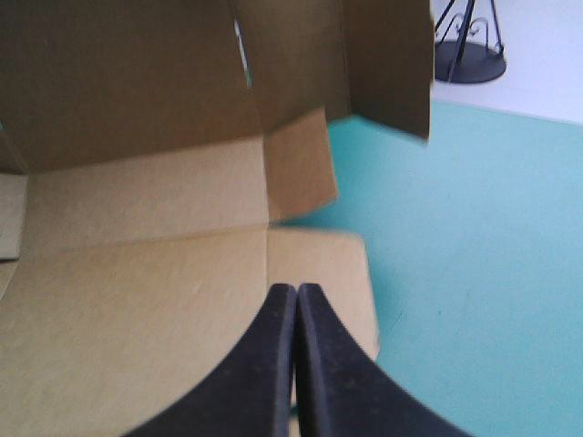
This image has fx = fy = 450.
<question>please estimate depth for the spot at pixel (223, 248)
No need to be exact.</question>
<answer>Depth: 40 centimetres.</answer>
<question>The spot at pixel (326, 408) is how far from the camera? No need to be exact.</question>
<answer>Roughly 7 centimetres.</answer>
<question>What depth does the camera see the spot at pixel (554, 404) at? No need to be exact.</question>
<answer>Its depth is about 37 centimetres.</answer>
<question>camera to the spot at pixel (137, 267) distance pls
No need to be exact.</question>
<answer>The spot at pixel (137, 267) sits about 40 centimetres away.</answer>
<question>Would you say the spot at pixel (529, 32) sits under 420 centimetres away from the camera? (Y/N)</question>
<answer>Y</answer>
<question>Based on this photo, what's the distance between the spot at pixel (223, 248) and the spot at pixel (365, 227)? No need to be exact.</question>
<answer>Looks like 19 centimetres.</answer>
